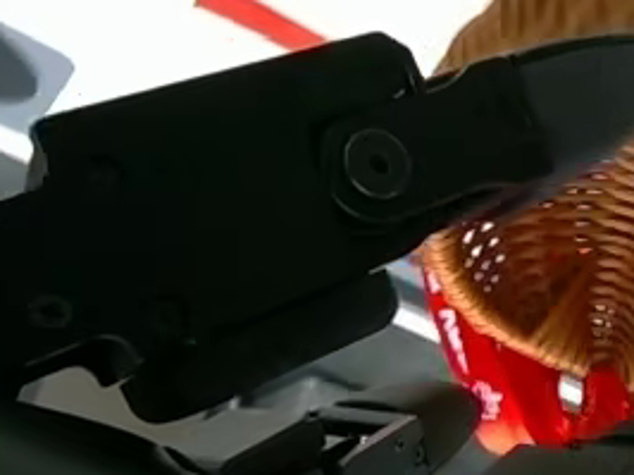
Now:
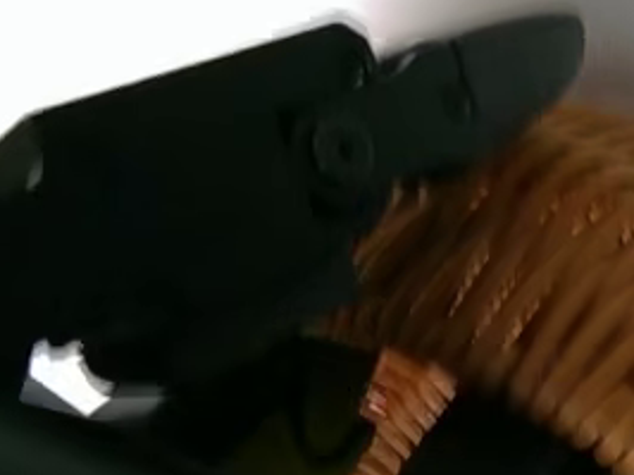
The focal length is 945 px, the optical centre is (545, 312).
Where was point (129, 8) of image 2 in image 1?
out of view
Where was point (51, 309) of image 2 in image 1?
on the gripper
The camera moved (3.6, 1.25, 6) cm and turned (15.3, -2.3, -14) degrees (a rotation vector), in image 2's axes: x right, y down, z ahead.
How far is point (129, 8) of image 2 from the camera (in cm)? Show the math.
Same point in image 1: out of view, so can't triangulate
Depth ≈ 24.6 cm
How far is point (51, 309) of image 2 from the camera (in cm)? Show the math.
Same point in image 1: it moves with the camera, so can't triangulate
Depth ≈ 9.6 cm
